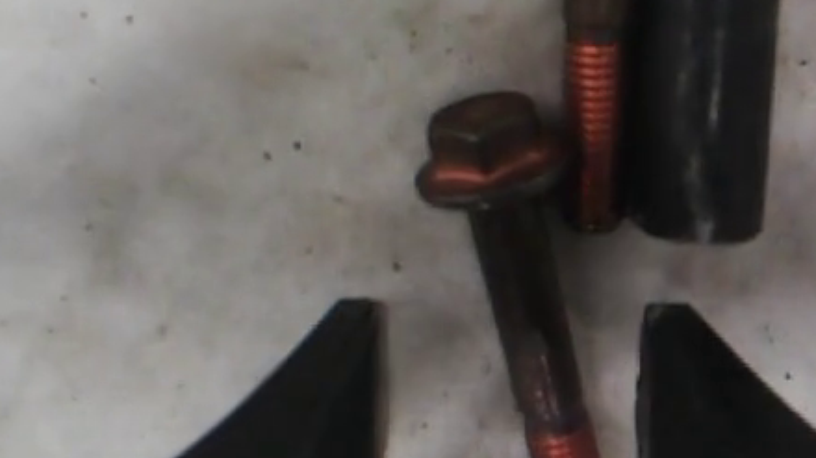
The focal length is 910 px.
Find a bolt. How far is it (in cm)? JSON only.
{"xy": [533, 349], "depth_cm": 12.5}
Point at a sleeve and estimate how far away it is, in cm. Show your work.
Location: (703, 110)
Edge pixels: (632, 103), (771, 113)
Size in the image = sqrt((771 - 632)^2 + (113 - 103)^2) = 139 px
True size ≈ 1.8 cm
Distance = focal length * true size / size in the image = 910 * 1.8 / 139 = 11.8 cm
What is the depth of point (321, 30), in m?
0.12
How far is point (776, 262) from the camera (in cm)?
13.8
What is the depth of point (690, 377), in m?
0.09
